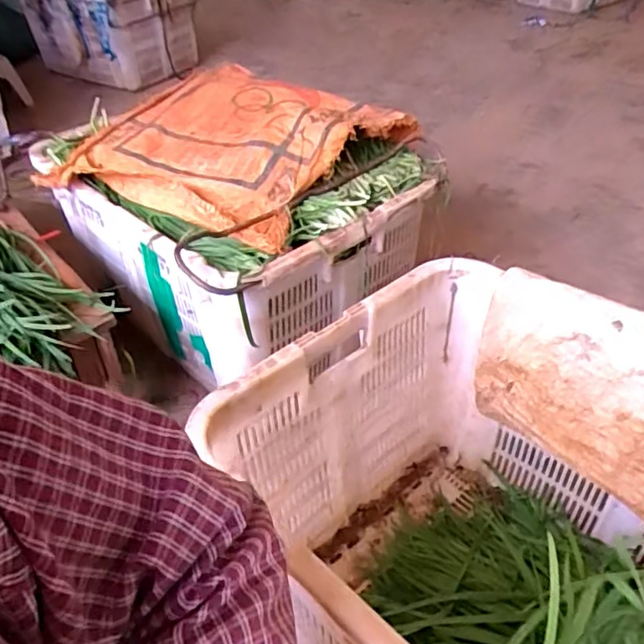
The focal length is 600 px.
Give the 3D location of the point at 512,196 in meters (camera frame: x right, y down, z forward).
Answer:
(0.537, -0.355, 1.687)

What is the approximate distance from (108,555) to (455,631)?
0.551 metres

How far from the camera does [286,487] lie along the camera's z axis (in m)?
0.780

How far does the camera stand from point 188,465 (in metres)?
0.329

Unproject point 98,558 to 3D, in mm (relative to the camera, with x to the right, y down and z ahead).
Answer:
(-110, 116, 293)

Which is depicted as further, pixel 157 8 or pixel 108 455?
pixel 157 8

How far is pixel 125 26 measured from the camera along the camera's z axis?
2.406 meters

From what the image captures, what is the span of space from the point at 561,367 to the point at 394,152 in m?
0.495

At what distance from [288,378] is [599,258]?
1.066 meters

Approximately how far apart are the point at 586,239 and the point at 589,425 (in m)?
0.878

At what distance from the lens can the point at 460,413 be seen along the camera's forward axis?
3.118 ft

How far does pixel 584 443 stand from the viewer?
0.777 m

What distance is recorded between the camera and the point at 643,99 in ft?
7.129

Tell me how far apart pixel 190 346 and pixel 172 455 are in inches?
28.44

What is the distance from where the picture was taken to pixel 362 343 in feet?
2.544

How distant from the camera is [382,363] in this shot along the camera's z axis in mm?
829

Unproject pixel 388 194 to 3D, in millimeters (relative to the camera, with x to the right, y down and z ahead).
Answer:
(109, -209, 980)

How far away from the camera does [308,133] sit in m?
0.970

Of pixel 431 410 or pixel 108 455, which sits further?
pixel 431 410

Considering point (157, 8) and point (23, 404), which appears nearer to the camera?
point (23, 404)

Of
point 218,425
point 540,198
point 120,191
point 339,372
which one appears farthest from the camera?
point 540,198

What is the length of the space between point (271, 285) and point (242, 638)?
22.08 inches

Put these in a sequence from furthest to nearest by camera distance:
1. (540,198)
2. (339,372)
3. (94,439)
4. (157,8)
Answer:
(157,8)
(540,198)
(339,372)
(94,439)
